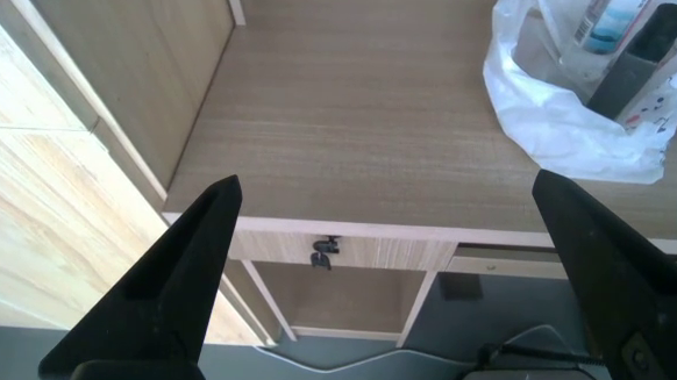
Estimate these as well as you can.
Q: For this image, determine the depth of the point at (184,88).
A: 43.6 cm
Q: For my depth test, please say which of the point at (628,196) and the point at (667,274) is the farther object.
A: the point at (628,196)
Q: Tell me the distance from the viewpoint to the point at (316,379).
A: 93.5 cm
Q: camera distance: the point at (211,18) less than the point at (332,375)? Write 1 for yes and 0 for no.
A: 1
